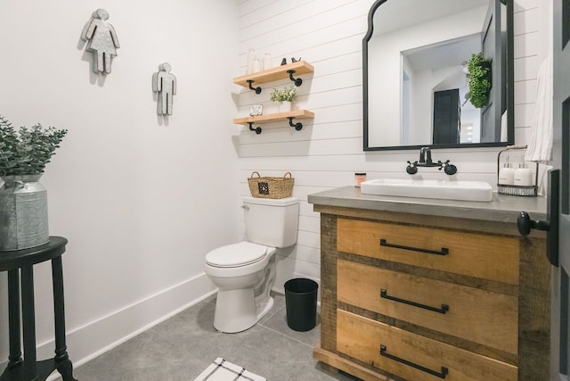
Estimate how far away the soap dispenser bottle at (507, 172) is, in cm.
140.5
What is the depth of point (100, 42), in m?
1.635
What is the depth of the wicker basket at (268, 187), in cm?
226.0
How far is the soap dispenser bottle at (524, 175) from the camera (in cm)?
133.7
